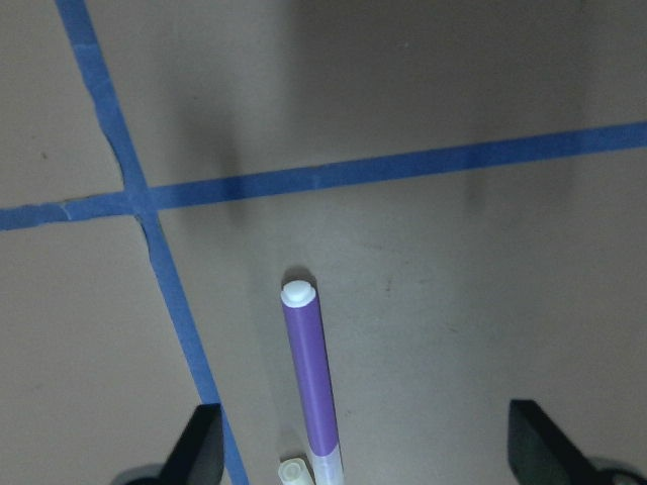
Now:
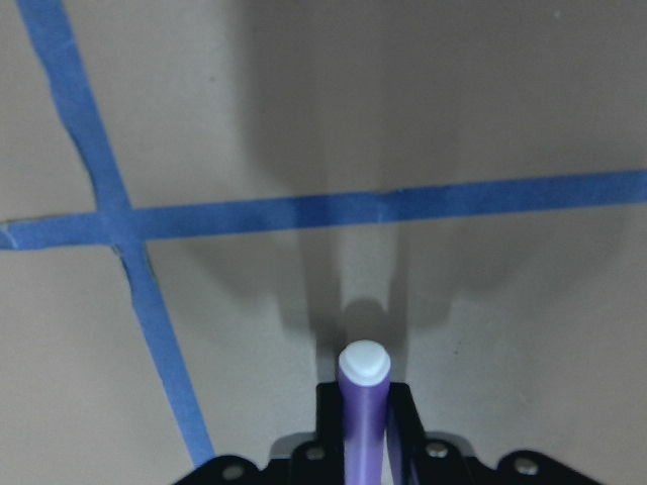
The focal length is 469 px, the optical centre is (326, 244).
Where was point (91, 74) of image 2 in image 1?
[120, 98]
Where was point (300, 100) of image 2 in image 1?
[253, 107]
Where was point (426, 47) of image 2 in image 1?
[329, 69]
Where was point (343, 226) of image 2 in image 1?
[291, 193]
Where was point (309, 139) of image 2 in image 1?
[262, 133]
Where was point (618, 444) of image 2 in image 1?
[530, 366]
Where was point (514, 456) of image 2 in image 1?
on the gripper
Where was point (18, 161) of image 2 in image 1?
[73, 158]
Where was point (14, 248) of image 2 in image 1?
[69, 219]
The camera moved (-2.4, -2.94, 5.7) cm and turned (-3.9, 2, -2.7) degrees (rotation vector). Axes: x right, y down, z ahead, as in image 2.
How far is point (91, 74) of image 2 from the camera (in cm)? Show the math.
In image 1: (120, 98)
Lens distortion: small
Corrected for the turn = (120, 98) rotated by (3.9, -2, 2.7) degrees = (103, 49)
Shift in y = 49 − 74 = -25 px
Pixels from centre = 49 − 244 = -195 px
Depth = (focal length × move down − pixels from centre × move ahead) / shift = (469 × (-2.94) − (-195) × 5.7) / (-25) = (-1378.86 − (-1111.5)) / (-25) = -267.36 / (-25) = 10.7 cm
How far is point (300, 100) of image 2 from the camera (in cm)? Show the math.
In image 1: (253, 107)
Lens distortion: small
Corrected for the turn = (253, 107) rotated by (3.9, -2, 2.7) degrees = (242, 67)
Shift in x = 242 − 300 = -58 px
Pixels from centre = 242 − 326 = -84 px
Depth = (focal length × move right − pixels from centre × move ahead) / shift = (469 × (-2.4) − (-84) × 5.7) / (-58) = (-1125.6 − (-478.8)) / (-58) = -646.8 / (-58) = 11.2 cm
